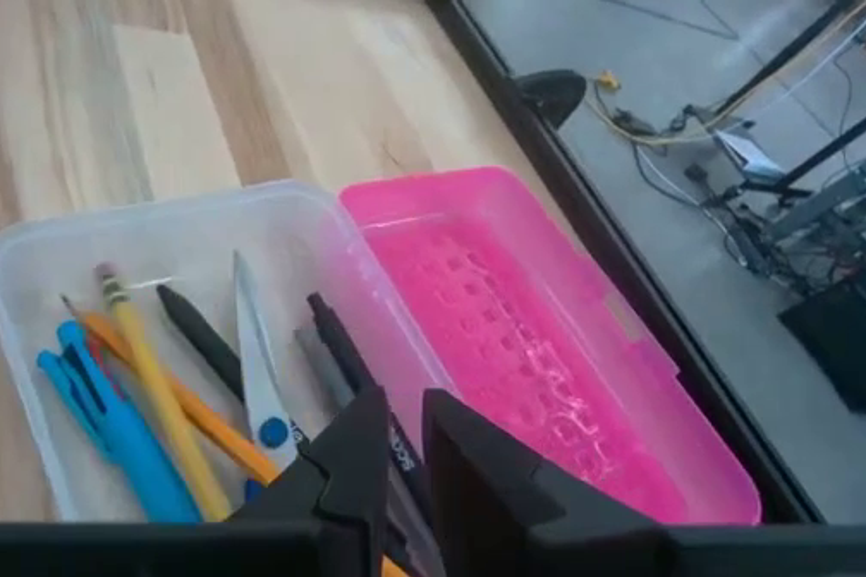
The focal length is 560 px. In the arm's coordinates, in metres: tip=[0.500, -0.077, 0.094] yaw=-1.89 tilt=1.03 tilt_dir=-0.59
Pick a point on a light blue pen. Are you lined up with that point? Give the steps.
Light blue pen: at (103, 411)
Going straight down, the gripper lands at: (259, 532)
Error right in the image ~ -0.057 m
Error up in the image ~ 0.030 m
Image right, in the arm's axes = (cos(yaw), sin(yaw)) = (cos(-1.89), sin(-1.89)) = (-0.314, -0.949)
Image up, in the arm's axes = (-sin(yaw), cos(yaw)) = (0.949, -0.314)
Move = error right * image right + error up * image up = -0.057 * (-0.314, -0.949) + 0.030 * (0.949, -0.314) = (0.046, 0.045) m
New position = tip + move = (0.500, -0.077) + (0.046, 0.045) = (0.546, -0.032) m
Distance to move = sqrt(0.046**2 + 0.045**2) = 0.064 m
Lined up (within 0.02 m)? 0.064 >= 0.02, so no
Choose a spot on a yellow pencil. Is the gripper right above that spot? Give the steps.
Yellow pencil: at (207, 491)
Going straight down, the gripper lands at: (259, 532)
Error right in the image ~ -0.022 m
Error up in the image ~ 0.004 m
Image right, in the arm's axes = (cos(yaw), sin(yaw)) = (cos(-1.89), sin(-1.89)) = (-0.314, -0.949)
Image up, in the arm's axes = (-sin(yaw), cos(yaw)) = (0.949, -0.314)
Move = error right * image right + error up * image up = -0.022 * (-0.314, -0.949) + 0.004 * (0.949, -0.314) = (0.011, 0.020) m
New position = tip + move = (0.500, -0.077) + (0.011, 0.020) = (0.511, -0.057) m
Distance to move = sqrt(0.011**2 + 0.020**2) = 0.023 m
Lined up (within 0.02 m)? 0.023 >= 0.02, so no
